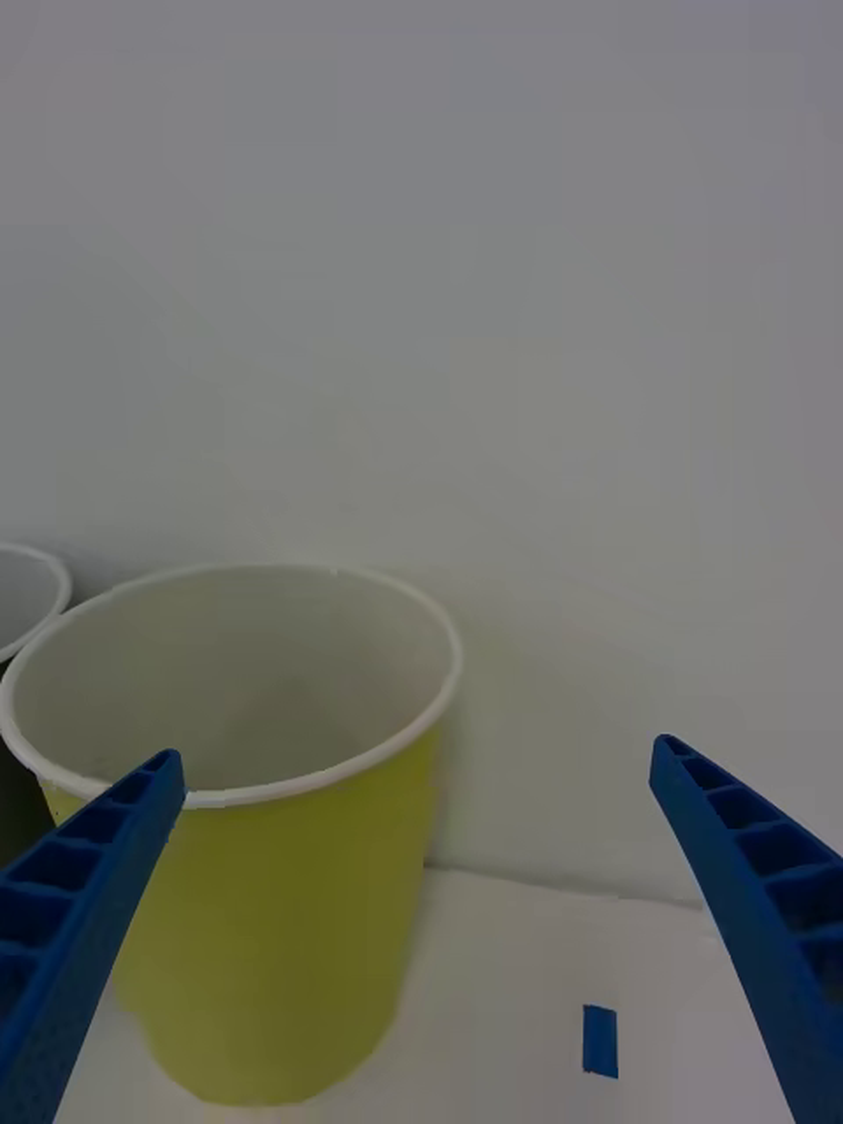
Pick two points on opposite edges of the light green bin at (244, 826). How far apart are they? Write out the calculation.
Actual span ≈ 26.5 cm
Edges: (159, 1063), (252, 566)
Apparent span = √((252 − 159)² + (1063 − 566)²) = 506 px
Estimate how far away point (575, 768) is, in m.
0.440
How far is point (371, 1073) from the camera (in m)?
0.364
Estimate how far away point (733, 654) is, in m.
0.391
